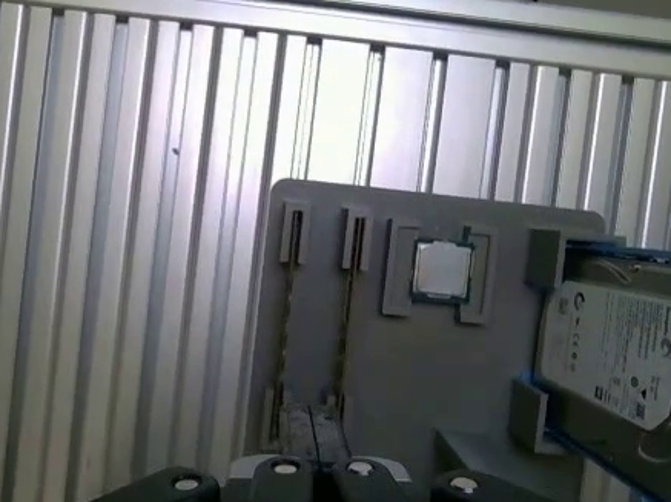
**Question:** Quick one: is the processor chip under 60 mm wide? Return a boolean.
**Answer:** true

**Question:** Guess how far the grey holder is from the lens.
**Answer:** 372 mm

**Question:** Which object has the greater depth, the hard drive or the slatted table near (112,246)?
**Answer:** the slatted table

